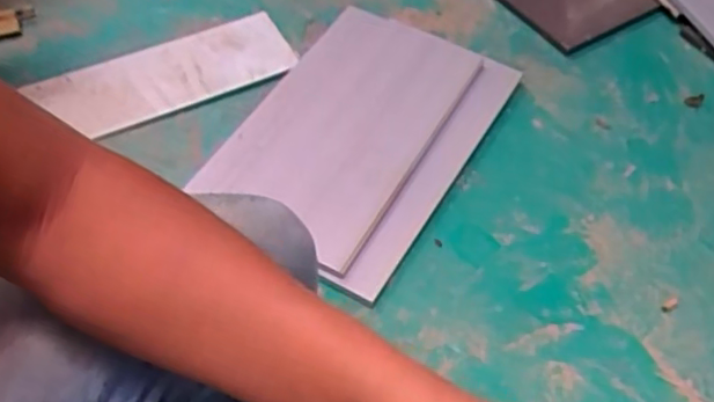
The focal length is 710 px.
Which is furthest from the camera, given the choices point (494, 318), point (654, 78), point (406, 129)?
point (654, 78)

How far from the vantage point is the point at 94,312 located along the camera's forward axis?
38.2cm

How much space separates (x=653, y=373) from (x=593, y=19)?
0.84 metres

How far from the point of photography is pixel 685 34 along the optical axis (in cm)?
149.0

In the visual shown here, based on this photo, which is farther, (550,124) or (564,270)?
(550,124)

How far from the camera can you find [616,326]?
107.3cm

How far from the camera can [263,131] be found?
4.179 ft

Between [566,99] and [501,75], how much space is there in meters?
0.13

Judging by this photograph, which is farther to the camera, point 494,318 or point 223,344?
point 494,318

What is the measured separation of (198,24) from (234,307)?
1230 mm

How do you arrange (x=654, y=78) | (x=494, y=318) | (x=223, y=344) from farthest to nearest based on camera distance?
(x=654, y=78) → (x=494, y=318) → (x=223, y=344)

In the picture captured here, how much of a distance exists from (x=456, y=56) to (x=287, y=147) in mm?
413

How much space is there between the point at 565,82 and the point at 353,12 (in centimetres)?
46.0

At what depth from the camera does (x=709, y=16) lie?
59.70 inches

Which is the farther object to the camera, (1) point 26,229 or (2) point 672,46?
(2) point 672,46

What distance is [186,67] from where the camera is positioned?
1.38 metres

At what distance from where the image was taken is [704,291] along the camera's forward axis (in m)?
1.10

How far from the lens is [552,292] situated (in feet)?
3.62

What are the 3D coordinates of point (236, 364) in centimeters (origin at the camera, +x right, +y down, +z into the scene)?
(-6.1, 8.3, 35.7)

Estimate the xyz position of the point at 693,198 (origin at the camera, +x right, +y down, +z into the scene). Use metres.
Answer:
(0.588, -0.004, 1.218)

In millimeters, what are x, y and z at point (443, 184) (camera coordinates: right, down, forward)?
(150, -28, 1221)

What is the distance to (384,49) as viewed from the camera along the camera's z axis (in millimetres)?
1407

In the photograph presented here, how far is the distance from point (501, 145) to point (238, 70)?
524 millimetres
